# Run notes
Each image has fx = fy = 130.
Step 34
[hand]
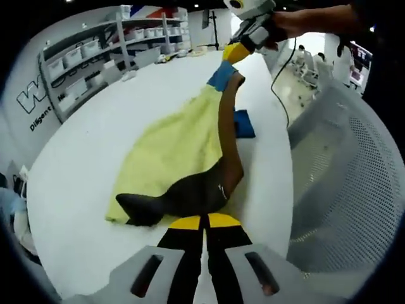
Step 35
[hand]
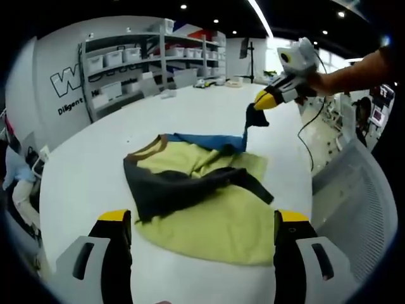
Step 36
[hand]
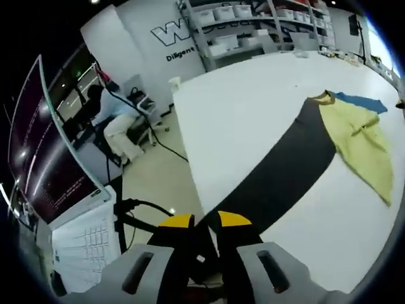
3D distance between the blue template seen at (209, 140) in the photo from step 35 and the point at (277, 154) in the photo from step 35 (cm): 20.3
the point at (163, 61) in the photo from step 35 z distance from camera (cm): 206.2
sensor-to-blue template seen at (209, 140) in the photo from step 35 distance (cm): 36.1
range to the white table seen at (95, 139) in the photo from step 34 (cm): 29.6
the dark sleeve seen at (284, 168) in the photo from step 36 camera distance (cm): 22.9
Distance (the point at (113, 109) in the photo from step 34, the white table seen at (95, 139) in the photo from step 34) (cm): 19.0
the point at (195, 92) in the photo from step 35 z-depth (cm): 111.2
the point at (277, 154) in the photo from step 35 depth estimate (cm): 35.6
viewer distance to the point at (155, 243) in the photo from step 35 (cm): 17.0
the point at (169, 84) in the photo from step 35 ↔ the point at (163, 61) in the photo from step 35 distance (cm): 54.4
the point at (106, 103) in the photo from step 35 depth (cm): 152.2
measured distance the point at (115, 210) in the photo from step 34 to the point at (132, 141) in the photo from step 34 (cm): 16.2
